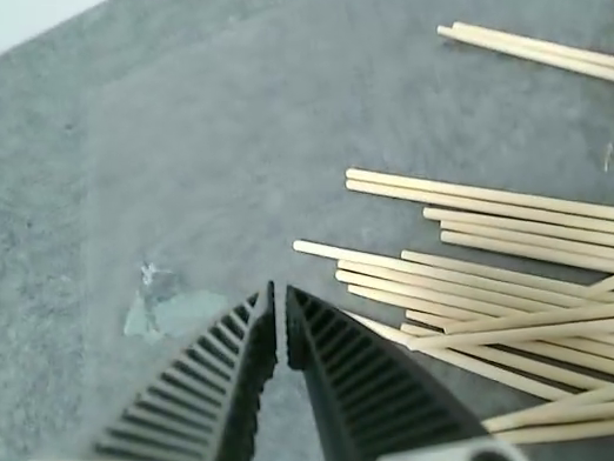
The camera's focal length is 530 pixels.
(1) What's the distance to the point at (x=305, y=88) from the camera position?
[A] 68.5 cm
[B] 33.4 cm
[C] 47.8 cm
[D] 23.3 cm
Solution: B
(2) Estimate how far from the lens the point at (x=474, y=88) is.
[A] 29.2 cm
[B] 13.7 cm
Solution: A
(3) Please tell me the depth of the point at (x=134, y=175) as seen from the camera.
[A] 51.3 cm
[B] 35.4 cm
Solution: B
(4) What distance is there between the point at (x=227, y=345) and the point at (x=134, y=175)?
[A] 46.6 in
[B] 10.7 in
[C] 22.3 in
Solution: B
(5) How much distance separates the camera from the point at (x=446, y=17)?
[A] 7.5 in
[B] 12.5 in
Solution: B
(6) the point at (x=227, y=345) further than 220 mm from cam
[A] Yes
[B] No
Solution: B
